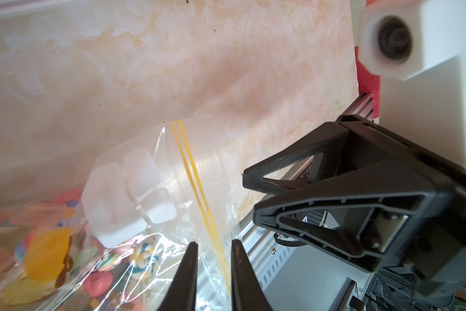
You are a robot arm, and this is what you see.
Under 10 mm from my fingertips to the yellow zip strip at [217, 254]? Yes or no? no
